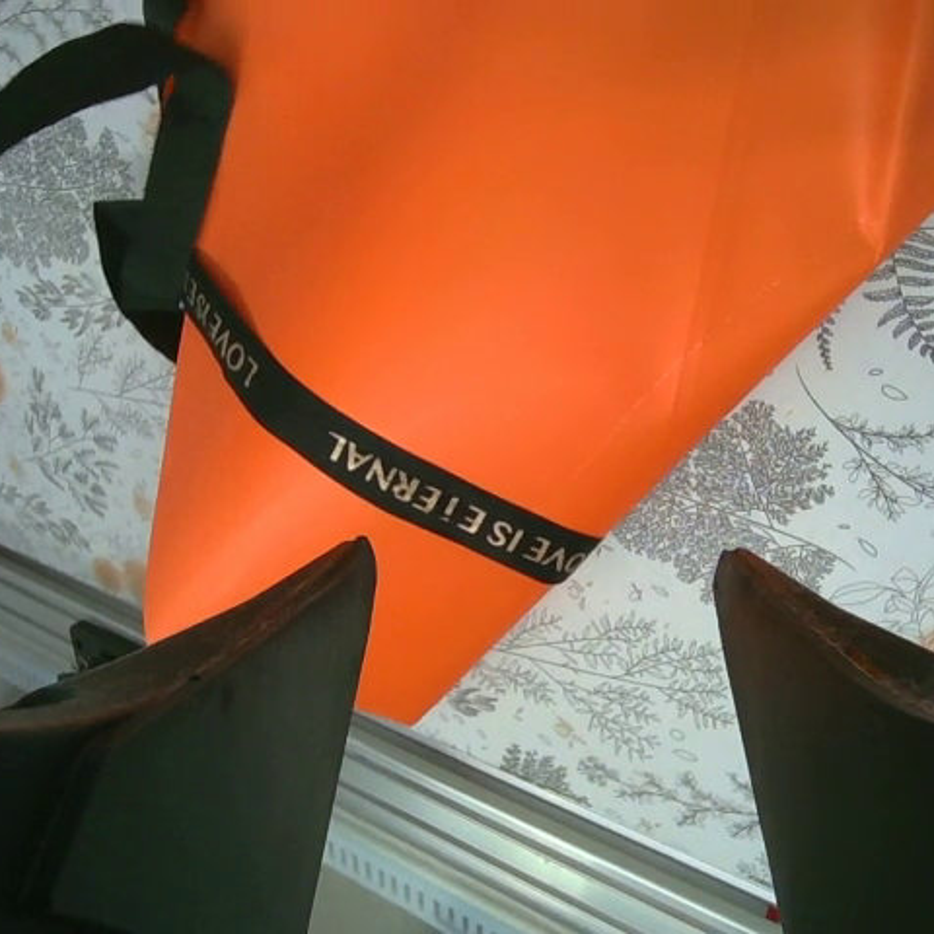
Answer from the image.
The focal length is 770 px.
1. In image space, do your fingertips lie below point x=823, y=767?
No.
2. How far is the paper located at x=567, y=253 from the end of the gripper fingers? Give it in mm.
About 127 millimetres.
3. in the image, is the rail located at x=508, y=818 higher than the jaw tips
No.
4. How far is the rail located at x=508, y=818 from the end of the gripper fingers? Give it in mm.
About 335 millimetres.
